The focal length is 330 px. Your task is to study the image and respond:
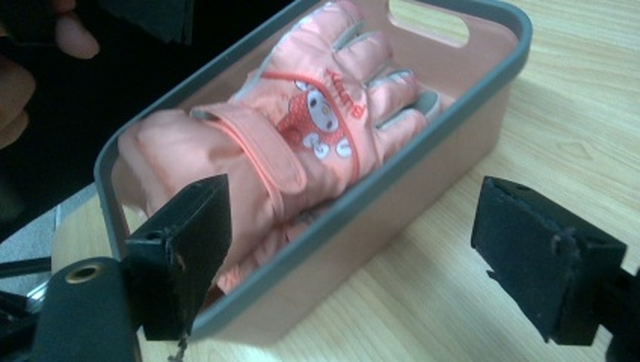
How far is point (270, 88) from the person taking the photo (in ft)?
0.612

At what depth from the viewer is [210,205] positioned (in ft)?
0.250

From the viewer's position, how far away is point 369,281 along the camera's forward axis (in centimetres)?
21.7

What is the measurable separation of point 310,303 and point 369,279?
4.2 cm

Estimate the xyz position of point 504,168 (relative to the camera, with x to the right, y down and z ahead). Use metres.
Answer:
(0.130, -0.009, 0.229)

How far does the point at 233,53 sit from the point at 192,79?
1.63 inches

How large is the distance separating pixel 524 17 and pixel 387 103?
0.087m

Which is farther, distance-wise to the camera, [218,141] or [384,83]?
[384,83]

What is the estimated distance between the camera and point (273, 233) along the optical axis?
164mm

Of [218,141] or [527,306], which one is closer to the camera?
[527,306]

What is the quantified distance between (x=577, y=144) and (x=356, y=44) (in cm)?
16.5

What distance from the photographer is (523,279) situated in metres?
0.077

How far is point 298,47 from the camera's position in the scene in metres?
0.191

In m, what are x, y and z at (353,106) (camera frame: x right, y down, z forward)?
(0.020, -0.043, 0.191)

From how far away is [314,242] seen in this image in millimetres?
153

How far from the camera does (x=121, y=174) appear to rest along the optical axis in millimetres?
258

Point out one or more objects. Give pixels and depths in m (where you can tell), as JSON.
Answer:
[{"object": "pink glove", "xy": [302, 128], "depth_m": 0.183}, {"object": "pink bin", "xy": [483, 113]}]

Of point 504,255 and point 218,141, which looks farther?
point 218,141
